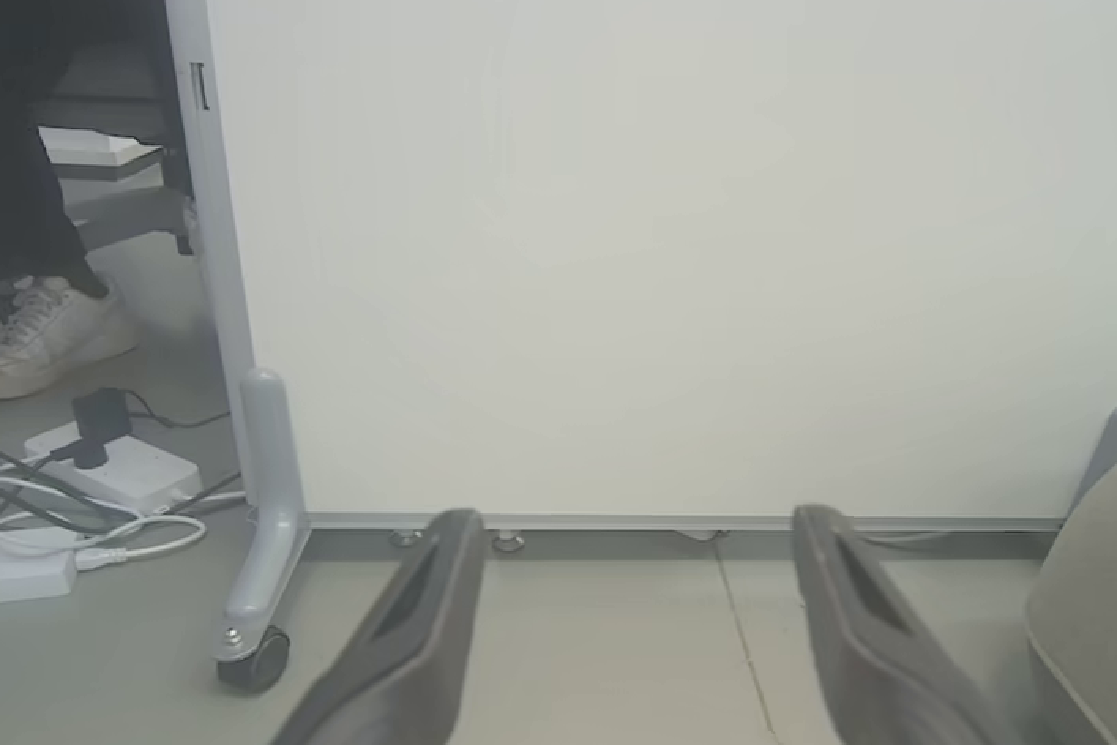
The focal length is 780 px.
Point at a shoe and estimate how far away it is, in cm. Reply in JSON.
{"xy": [65, 332], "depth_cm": 112.7}
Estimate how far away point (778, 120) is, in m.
0.640
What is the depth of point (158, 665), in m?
0.659
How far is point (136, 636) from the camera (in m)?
0.686
